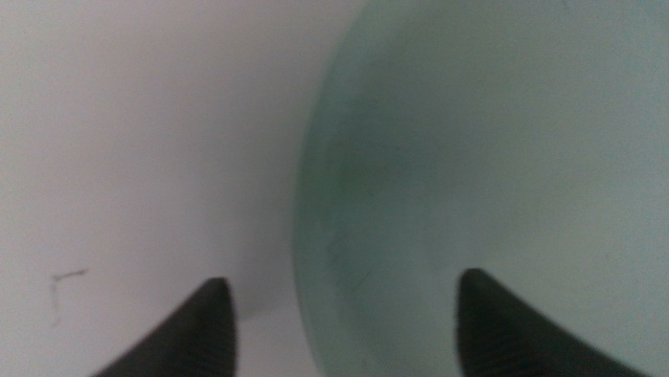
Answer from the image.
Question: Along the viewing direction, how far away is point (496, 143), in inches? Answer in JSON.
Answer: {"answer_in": 6.2}

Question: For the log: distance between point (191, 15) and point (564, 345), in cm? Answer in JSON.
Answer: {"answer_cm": 12.6}

